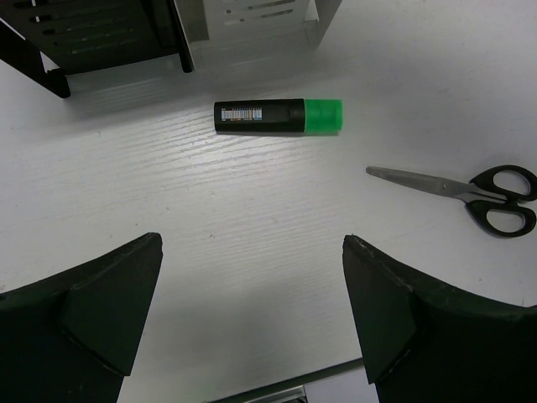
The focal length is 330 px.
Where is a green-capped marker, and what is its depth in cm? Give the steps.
Position in the image: (315, 117)
Endpoints: (214, 114), (342, 117)
Apparent size = √((342 - 214)² + (117 - 114)²) = 128 px
Physical size ≈ 10.4 cm
Depth = focal length × physical size / apparent size = 330 × 10.4 / 128 = 26.8 cm
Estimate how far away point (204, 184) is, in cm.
27.3
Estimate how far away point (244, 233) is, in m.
0.275
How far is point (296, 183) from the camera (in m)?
0.279
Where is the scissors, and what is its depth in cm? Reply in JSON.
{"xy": [483, 197], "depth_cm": 29.0}
